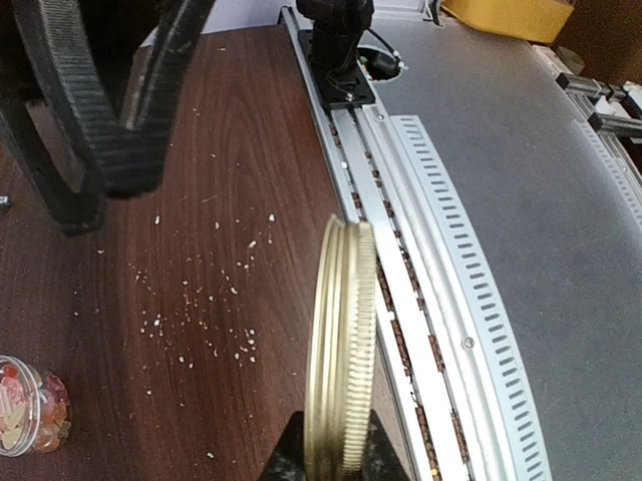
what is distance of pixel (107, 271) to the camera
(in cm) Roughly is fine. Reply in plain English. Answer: Seen from the camera, pixel (107, 271) lies at a depth of 28 centimetres.
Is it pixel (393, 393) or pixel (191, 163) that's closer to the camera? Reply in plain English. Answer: Of pixel (393, 393) and pixel (191, 163), the lower depth value goes to pixel (393, 393).
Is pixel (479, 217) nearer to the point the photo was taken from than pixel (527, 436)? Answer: no
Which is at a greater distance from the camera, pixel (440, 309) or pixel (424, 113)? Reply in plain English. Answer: When pixel (440, 309) and pixel (424, 113) are compared by camera distance, the farther is pixel (424, 113).
